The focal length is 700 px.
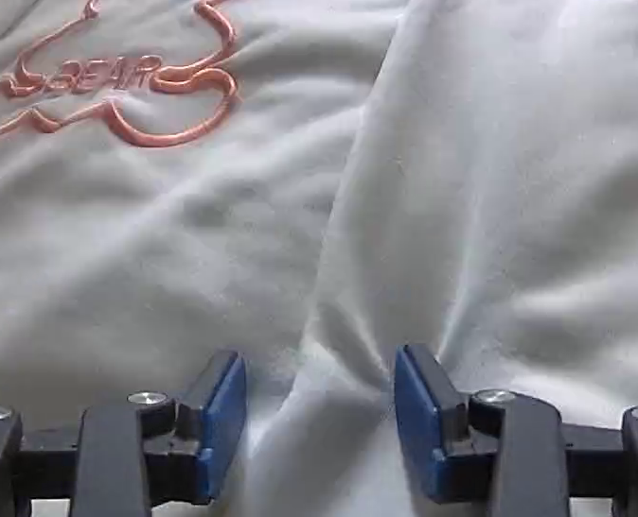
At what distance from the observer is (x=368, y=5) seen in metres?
0.255

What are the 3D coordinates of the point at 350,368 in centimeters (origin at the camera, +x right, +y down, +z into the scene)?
(0.7, 2.3, 14.9)

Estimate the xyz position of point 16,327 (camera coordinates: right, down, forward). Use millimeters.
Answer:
(-84, 20, 183)

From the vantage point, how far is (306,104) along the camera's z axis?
22.3cm

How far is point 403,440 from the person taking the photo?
130mm

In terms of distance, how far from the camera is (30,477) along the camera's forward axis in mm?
84

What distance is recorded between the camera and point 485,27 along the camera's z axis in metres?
0.222

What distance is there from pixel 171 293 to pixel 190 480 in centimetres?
8.9

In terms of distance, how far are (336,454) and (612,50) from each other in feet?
0.483

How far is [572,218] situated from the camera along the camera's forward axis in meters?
0.161

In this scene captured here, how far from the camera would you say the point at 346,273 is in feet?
0.552

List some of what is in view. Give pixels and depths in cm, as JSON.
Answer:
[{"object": "sweatshirt", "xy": [115, 234], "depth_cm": 20.2}]

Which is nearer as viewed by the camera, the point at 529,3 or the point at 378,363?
the point at 378,363

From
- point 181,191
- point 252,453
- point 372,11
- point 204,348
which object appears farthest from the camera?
point 372,11

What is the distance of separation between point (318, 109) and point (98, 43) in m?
0.130

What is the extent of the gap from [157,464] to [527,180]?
0.118 meters

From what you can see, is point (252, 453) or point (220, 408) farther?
point (252, 453)

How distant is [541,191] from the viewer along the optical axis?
169mm
